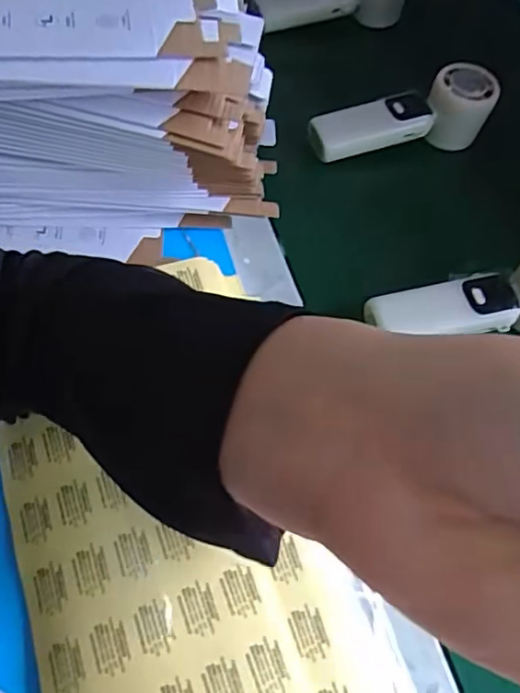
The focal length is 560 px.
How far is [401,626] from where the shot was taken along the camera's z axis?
1.043 ft

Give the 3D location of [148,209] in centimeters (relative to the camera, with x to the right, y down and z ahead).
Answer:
(-8.2, -10.1, 39.9)

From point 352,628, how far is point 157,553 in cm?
10.9

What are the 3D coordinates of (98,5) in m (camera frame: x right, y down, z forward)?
(-0.095, -0.201, 0.318)

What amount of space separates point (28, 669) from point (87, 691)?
3.6cm

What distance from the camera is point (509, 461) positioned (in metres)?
0.10

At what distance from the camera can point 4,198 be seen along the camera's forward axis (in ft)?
1.25

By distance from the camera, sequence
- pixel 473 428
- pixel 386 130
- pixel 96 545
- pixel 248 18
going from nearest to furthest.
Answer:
pixel 473 428
pixel 96 545
pixel 248 18
pixel 386 130

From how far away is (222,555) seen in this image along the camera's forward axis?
0.29 metres

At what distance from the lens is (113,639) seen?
27.3cm

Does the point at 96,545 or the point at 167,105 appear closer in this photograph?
the point at 96,545

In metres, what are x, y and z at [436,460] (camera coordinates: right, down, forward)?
(0.034, 0.022, 0.110)

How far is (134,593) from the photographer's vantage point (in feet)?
0.93

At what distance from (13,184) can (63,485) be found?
208mm

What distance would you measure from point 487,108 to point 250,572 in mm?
439

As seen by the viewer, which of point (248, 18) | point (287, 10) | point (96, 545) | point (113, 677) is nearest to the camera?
point (113, 677)

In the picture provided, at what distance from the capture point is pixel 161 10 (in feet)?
1.07

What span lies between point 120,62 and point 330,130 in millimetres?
233

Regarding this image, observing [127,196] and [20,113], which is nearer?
[20,113]

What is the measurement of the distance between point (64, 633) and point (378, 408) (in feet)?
0.78

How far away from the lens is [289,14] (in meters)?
0.58

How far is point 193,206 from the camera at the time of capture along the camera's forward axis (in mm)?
400
